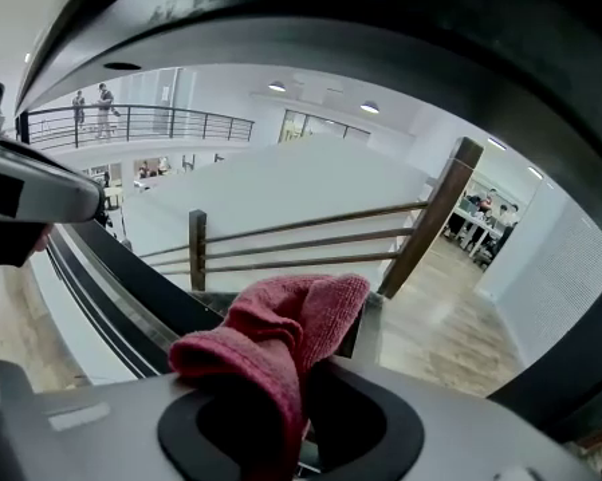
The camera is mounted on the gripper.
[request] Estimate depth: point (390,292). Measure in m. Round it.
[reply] 1.38
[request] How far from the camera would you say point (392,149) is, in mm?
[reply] 5624
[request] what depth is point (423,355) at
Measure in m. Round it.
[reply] 1.02
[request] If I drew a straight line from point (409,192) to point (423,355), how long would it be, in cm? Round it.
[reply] 104
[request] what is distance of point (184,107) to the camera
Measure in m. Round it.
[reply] 4.70
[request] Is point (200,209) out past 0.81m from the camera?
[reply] Yes
